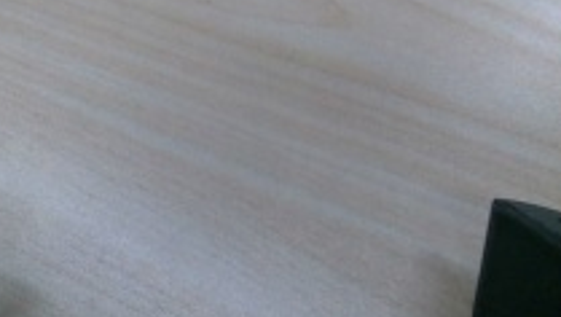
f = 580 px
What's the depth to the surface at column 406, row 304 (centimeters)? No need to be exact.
11

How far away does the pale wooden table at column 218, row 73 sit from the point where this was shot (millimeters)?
132

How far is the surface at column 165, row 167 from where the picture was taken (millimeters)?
117

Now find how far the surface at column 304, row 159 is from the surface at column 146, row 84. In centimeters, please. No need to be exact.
4

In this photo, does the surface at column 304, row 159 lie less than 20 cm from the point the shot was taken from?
yes

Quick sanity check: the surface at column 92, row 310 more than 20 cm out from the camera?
no

